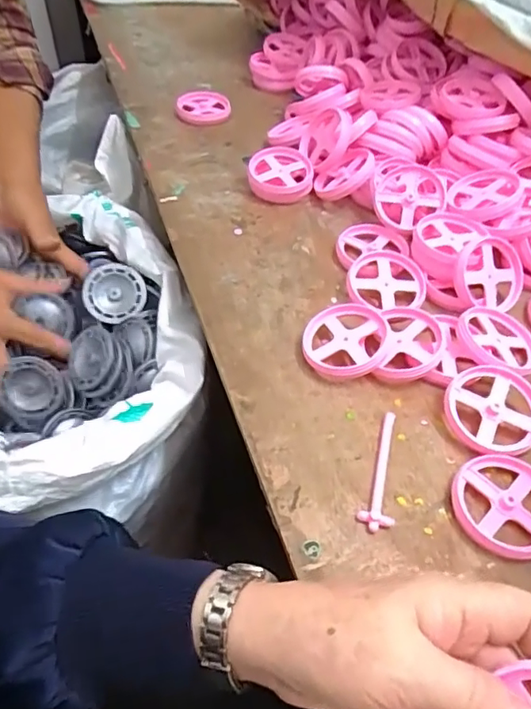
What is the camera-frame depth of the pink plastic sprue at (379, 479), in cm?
34.7
